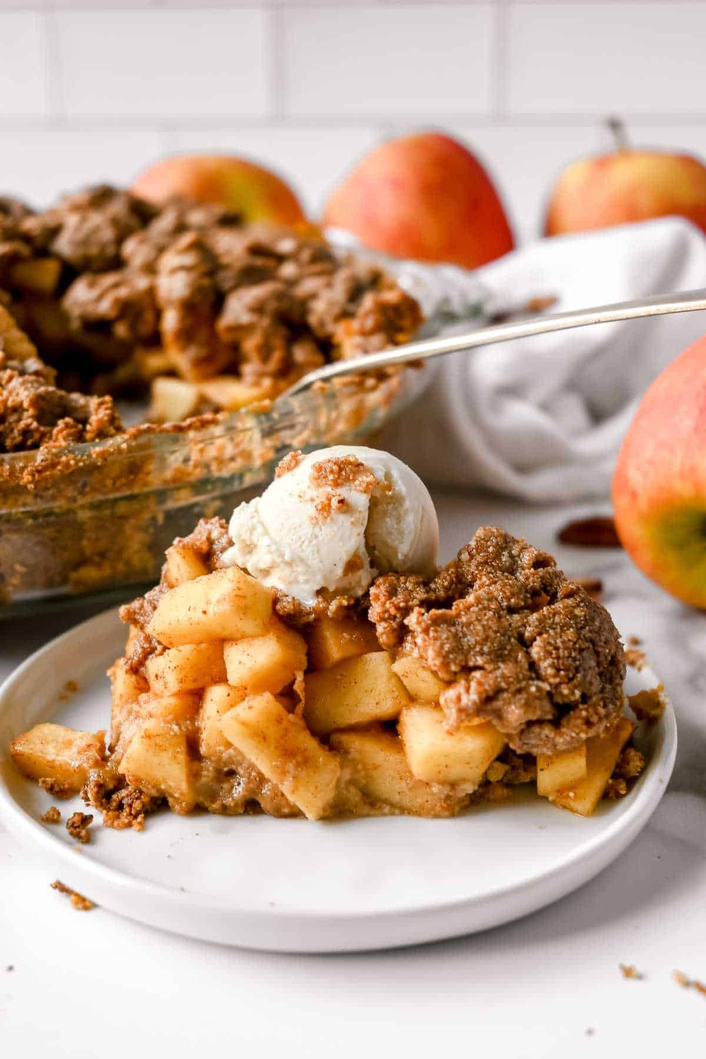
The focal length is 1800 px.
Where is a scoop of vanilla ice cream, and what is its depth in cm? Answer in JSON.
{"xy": [336, 528], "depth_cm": 39.5}
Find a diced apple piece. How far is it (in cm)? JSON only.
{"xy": [284, 752], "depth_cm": 37.9}
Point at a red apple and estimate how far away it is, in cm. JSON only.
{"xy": [423, 202], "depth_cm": 71.8}
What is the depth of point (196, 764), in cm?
39.0
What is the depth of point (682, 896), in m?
0.378
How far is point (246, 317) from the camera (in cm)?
54.1
